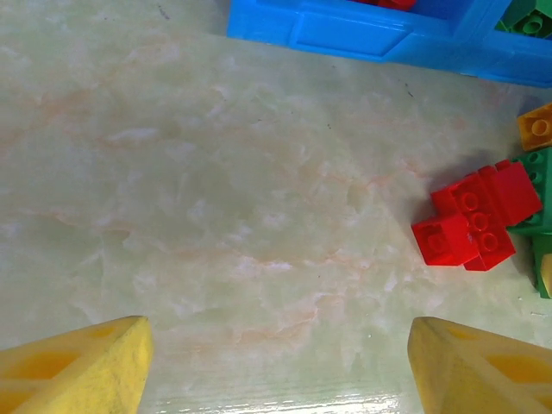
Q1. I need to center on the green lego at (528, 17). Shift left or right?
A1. right

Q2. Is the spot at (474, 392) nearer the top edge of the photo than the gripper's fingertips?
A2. No.

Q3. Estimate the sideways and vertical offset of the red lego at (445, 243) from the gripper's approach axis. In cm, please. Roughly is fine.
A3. Go 11 cm to the right and 6 cm down.

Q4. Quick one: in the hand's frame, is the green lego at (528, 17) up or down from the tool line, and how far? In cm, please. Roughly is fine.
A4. Move 7 cm up.

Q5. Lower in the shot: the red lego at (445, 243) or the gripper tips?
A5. In the shot, the gripper tips appear lower than the red lego at (445, 243).

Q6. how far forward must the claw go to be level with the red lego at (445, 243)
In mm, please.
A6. About 118 mm.

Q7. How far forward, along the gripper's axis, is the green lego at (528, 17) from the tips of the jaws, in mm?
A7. About 263 mm along the axis.

